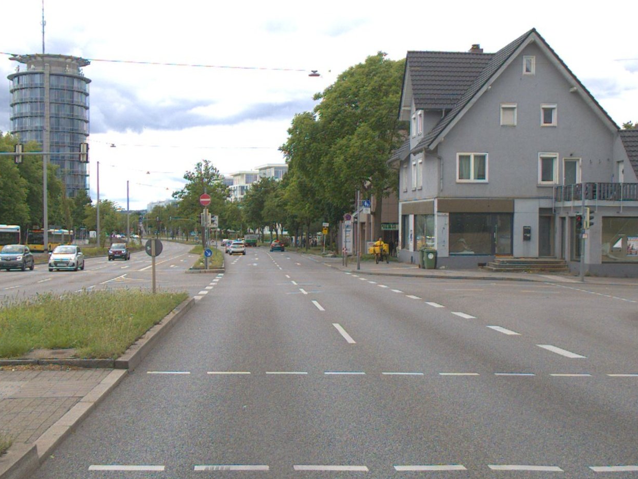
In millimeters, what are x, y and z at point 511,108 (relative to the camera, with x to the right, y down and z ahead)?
(10126, -6579, 44409)

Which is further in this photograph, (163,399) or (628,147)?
(628,147)

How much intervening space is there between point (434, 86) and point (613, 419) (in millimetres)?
41606

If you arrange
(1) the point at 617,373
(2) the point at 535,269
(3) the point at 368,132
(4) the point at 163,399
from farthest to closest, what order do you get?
(3) the point at 368,132 > (2) the point at 535,269 > (1) the point at 617,373 > (4) the point at 163,399

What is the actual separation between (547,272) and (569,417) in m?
35.6

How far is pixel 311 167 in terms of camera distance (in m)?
62.1

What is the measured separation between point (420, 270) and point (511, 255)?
5936 millimetres

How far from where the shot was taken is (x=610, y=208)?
40.6m

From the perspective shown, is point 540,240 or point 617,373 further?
point 540,240

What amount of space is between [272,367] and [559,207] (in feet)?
120

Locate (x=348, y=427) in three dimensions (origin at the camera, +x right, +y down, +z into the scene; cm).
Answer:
(25, 149, 693)

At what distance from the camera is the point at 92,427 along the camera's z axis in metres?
6.91

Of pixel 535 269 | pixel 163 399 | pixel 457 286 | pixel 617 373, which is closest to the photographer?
pixel 163 399

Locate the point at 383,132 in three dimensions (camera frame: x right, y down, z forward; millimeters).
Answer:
(4654, -7307, 60001)

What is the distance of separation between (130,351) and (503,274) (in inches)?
1213

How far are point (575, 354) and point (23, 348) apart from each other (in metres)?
7.50

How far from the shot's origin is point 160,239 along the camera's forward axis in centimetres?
1947

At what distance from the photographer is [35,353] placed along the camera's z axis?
33.0 feet

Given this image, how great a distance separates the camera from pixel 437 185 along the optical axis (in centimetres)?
4440

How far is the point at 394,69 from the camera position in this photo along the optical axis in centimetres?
6169

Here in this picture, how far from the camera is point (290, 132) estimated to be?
63865 millimetres

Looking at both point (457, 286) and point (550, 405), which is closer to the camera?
point (550, 405)

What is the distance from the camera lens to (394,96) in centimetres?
5943
